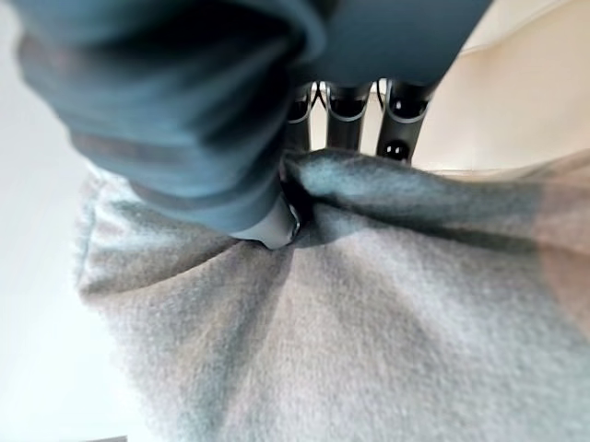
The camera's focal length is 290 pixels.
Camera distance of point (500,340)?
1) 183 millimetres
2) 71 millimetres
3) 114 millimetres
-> 2) 71 millimetres
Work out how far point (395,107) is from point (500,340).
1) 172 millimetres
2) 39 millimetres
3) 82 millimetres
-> 3) 82 millimetres
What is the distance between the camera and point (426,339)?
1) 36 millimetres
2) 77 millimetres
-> 2) 77 millimetres
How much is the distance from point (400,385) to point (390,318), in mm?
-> 17 millimetres
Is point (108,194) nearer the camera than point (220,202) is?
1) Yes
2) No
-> 2) No
